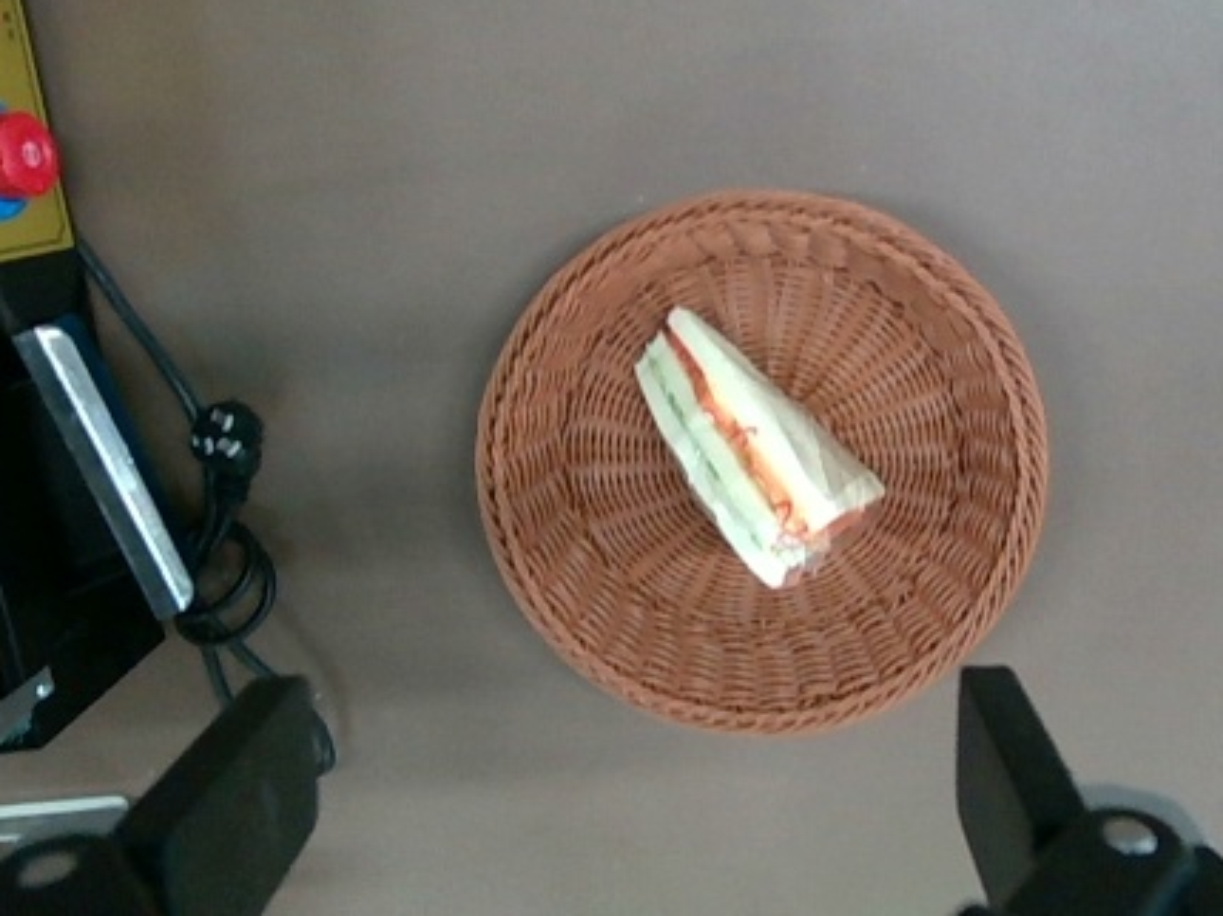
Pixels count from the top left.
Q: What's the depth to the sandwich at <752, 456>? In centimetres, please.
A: ~53.6cm.
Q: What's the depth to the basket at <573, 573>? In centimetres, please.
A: ~60.2cm.
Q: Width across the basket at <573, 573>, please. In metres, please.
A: ~0.294m.
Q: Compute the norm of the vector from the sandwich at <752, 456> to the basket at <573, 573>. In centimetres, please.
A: ~13.9cm.
